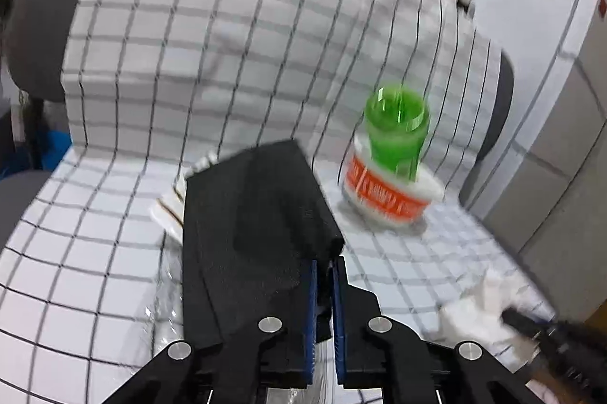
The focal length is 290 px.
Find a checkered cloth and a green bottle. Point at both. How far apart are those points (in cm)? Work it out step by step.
Checkered cloth: pixel (224, 31), depth ≈ 27.1 cm
Green bottle: pixel (397, 116), depth ≈ 26.9 cm
Gap in the image plane ≈ 20.8 cm
Depth gap = 27.1 - 26.9 = 0.2 cm
Distance = √(gap in the image plane² + depth gap²) = √(20.8² + 0.2²) = 20.8 cm
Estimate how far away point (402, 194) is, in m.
0.342
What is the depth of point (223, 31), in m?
0.270
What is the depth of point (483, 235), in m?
0.476
